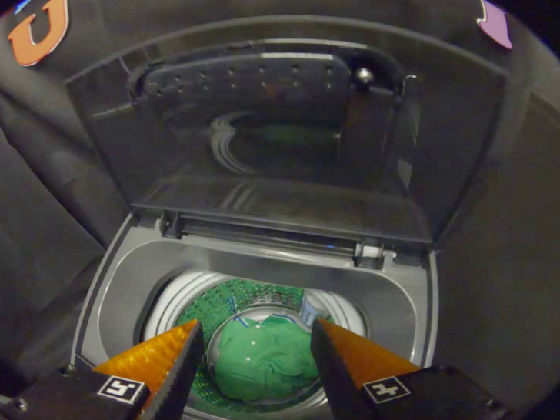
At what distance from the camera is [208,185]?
233 mm

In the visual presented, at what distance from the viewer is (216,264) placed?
286 millimetres

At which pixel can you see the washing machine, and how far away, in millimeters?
(123,271), 237 millimeters

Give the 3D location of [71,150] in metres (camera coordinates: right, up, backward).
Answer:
(-0.628, 0.232, -0.535)

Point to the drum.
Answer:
(231, 298)

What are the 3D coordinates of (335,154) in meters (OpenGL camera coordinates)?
(0.043, 0.050, -0.185)

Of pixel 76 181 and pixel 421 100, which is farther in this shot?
pixel 76 181

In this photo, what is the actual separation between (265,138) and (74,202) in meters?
0.893

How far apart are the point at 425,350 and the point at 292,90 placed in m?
0.277

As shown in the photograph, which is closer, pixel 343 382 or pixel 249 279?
pixel 343 382

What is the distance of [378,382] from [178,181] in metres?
0.247

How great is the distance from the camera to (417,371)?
6.6cm

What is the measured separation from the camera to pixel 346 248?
0.817ft

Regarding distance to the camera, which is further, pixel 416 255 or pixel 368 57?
pixel 416 255

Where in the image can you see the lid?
(284, 141)

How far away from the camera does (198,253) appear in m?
0.275

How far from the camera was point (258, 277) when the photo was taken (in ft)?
0.954

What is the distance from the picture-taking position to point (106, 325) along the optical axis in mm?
193

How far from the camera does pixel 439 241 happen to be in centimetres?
20.6

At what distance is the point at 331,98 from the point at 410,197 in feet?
0.371

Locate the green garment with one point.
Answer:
(265,362)
